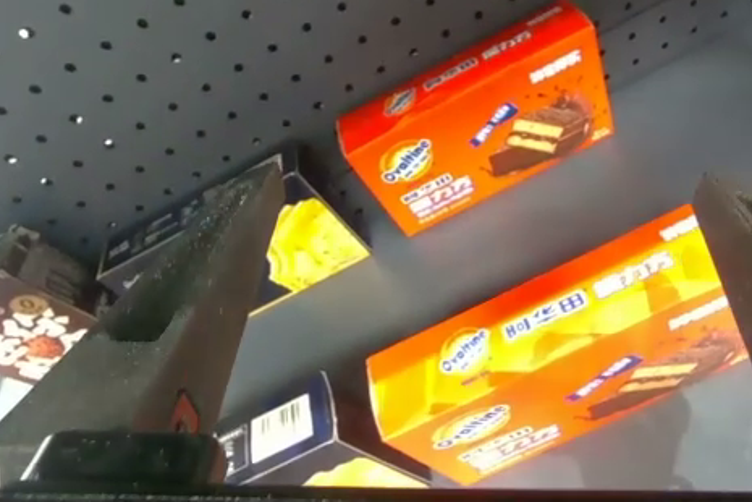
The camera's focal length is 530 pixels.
Give me the longest visible dimension of the back orange box at 479,122.
Options: 9.7 cm | 17.9 cm

17.9 cm

I want to know how far the back orange box at 479,122 is from the camera.
Options: 35.2 cm | 52.2 cm

35.2 cm

